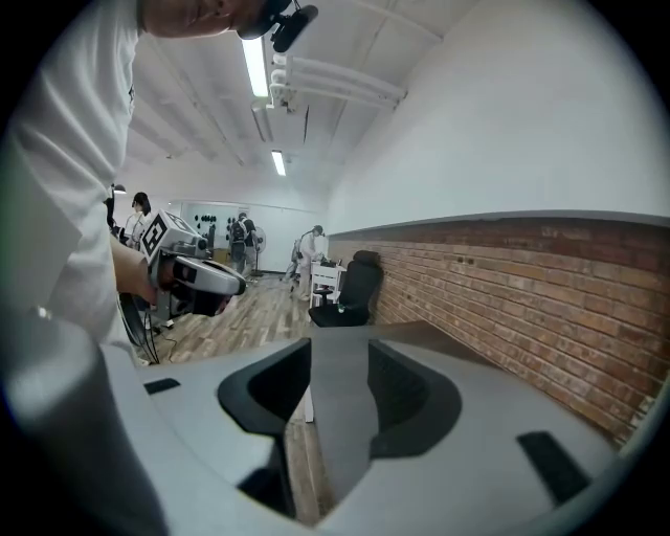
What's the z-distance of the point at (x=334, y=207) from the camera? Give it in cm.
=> It's roughly 405cm from the lens.
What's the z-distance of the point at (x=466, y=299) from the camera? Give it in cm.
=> It's roughly 73cm from the lens.
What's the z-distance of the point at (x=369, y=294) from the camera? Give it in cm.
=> It's roughly 166cm from the lens.
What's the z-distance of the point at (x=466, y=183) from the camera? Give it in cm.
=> It's roughly 63cm from the lens.
